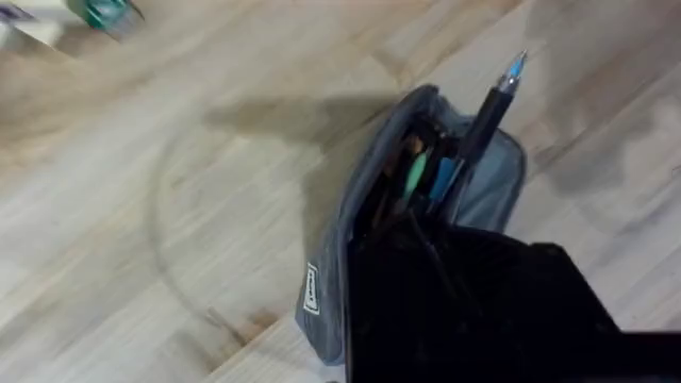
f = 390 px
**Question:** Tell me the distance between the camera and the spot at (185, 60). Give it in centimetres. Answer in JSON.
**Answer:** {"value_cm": 32.2}

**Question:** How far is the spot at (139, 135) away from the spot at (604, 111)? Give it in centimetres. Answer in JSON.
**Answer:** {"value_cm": 41.8}

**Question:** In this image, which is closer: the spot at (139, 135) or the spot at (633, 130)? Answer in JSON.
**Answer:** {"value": "spot at (139, 135)"}

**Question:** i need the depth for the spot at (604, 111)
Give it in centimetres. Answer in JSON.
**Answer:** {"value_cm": 36.5}

